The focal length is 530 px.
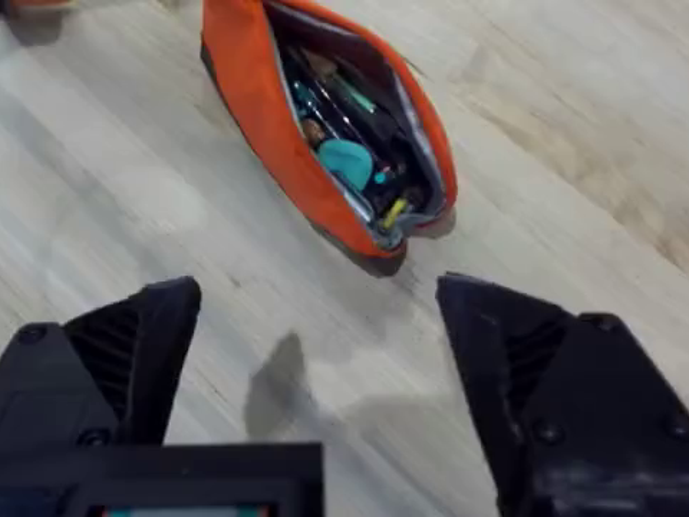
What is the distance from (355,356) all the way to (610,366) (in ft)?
0.82

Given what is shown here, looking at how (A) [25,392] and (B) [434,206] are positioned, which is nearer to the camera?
(A) [25,392]

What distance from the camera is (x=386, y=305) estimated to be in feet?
1.20

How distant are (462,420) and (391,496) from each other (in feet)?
0.22

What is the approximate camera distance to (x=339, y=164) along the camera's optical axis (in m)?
0.34

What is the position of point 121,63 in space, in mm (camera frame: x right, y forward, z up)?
(-180, 410, 157)

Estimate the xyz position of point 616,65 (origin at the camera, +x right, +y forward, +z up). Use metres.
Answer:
(0.198, 0.394, 0.142)

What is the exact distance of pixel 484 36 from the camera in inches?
15.84

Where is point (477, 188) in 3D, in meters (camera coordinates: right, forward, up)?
(0.094, 0.380, 0.050)

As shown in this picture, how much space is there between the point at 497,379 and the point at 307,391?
0.810 ft

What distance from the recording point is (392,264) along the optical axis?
0.37 m

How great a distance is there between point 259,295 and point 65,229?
15.9 cm

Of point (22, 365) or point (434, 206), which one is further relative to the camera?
point (434, 206)

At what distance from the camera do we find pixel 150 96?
1.325ft

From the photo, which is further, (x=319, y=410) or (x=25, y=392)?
(x=319, y=410)

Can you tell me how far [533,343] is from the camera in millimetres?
133

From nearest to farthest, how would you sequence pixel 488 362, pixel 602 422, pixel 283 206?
pixel 602 422 < pixel 488 362 < pixel 283 206

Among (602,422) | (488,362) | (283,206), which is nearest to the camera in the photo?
(602,422)

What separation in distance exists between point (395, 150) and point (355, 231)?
0.08 metres

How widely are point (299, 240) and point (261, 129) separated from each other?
91mm

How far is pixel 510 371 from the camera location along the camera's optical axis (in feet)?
0.41

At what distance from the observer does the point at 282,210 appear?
1.254 feet

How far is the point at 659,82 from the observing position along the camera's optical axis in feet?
1.28
